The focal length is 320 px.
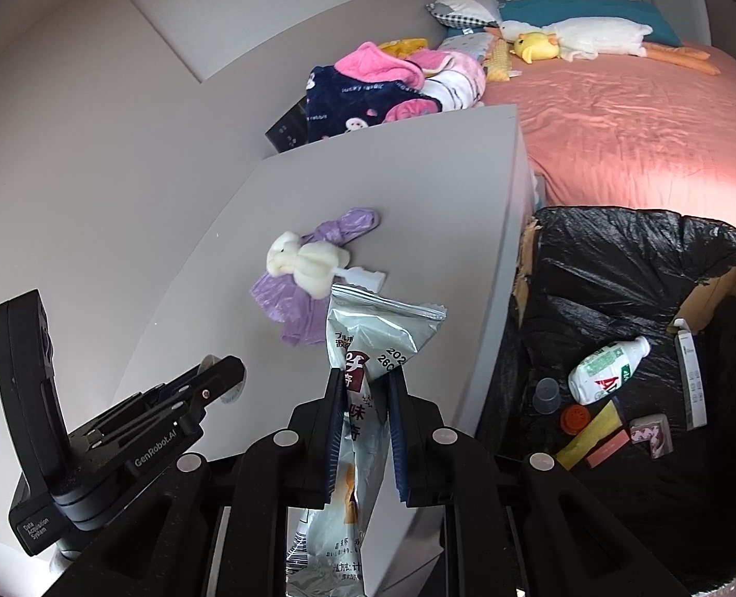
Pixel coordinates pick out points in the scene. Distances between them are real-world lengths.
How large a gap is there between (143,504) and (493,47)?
5.251 ft

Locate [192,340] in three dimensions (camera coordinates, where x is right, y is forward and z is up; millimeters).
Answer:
(-212, 343, -51)

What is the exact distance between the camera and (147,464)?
0.094m

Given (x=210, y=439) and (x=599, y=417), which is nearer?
(x=210, y=439)

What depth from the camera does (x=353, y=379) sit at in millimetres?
105

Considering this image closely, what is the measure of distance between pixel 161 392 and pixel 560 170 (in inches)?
32.73

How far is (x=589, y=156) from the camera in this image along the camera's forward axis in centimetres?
56.9

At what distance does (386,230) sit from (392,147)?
151mm

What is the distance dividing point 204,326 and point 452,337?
0.947ft

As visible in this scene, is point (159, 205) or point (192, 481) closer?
point (192, 481)

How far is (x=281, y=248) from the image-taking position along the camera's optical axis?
0.902 ft

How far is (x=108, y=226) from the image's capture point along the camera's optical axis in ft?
1.195

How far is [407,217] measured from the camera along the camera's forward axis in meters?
0.280

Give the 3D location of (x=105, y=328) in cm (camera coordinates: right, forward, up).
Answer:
(-41.6, 37.7, -4.8)

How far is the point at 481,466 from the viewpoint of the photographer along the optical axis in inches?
2.57

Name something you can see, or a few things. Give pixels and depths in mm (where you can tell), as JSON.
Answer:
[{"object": "pink cover", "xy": [625, 121]}, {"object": "white bottle", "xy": [605, 369], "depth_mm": 334}, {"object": "black bag", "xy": [625, 271], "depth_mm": 304}, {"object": "silver snack bag", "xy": [366, 364], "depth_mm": 107}]

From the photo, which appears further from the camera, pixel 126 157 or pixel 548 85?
pixel 548 85

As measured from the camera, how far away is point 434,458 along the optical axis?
0.239 feet
